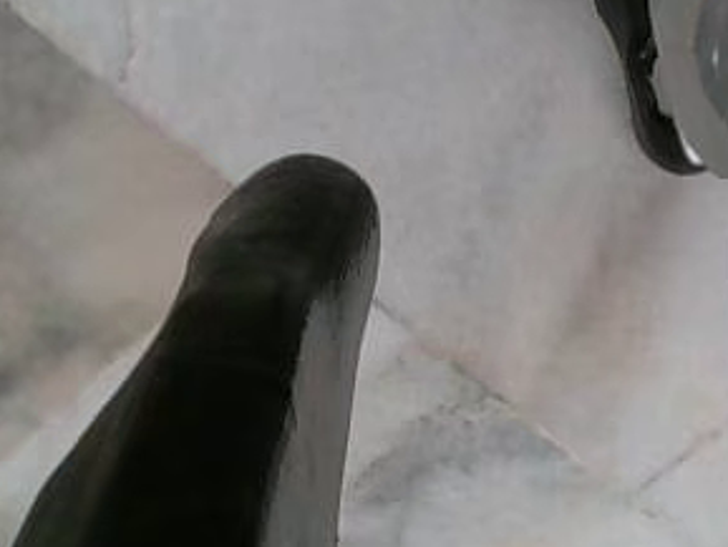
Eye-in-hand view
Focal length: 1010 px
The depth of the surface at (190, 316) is 76 millimeters.
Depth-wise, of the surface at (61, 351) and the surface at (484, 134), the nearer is the surface at (484, 134).
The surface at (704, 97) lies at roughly 335 millimeters from the camera.
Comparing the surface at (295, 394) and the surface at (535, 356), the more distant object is the surface at (535, 356).
